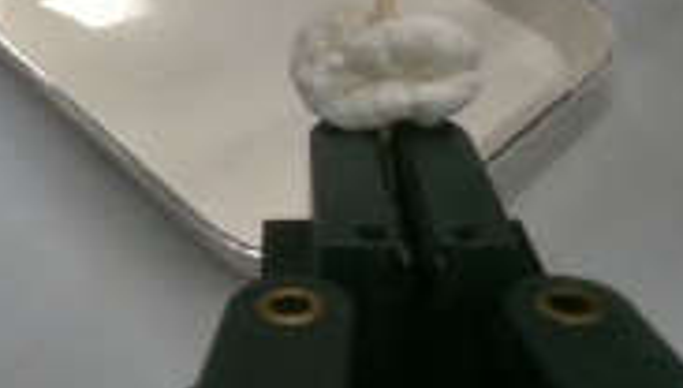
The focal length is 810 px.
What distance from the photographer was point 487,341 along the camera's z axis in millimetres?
76

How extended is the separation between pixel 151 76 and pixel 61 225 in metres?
0.053

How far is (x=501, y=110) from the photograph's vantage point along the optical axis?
0.231 metres

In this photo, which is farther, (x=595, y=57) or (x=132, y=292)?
(x=595, y=57)

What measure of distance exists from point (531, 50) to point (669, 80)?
4.6 cm

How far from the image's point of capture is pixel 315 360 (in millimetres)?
65

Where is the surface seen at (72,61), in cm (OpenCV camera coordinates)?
(-7.3, -3.6, 21.3)

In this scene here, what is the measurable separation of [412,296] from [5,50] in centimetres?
14.7

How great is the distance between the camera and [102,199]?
0.186m

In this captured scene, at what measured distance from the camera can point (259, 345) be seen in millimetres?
67

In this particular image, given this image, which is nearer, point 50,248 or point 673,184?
point 50,248

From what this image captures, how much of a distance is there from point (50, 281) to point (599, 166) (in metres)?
0.145

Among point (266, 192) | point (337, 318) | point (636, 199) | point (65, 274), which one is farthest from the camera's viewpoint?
point (636, 199)

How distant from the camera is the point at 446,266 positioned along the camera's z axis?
77mm

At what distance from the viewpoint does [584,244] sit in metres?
0.205

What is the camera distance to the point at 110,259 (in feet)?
0.576

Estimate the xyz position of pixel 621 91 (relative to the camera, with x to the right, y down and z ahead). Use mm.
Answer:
(85, -32, 250)

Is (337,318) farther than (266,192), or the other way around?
(266,192)

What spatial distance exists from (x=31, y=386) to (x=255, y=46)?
0.114 m

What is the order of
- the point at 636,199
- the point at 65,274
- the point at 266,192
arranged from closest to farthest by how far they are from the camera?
1. the point at 65,274
2. the point at 266,192
3. the point at 636,199

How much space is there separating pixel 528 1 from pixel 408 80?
6.84 inches

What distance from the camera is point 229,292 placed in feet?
0.576

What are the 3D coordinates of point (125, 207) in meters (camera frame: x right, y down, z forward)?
(-0.050, 0.003, 0.186)
